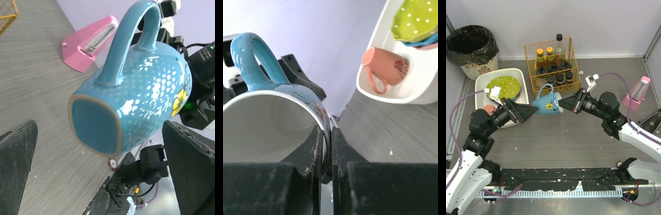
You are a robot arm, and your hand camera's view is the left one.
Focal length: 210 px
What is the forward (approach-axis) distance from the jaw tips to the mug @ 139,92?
The gripper's remaining advance to be level with the mug @ 139,92 is 1.5 cm.
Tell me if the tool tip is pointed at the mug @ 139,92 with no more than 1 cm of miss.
No.
